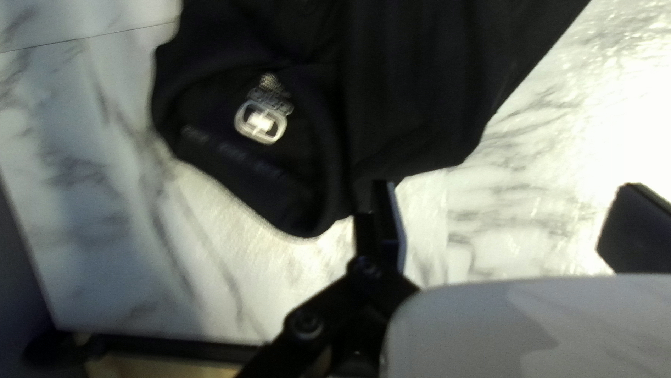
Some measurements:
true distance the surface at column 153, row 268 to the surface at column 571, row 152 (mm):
396
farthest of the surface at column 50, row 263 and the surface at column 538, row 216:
surface at column 50, row 263
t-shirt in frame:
true
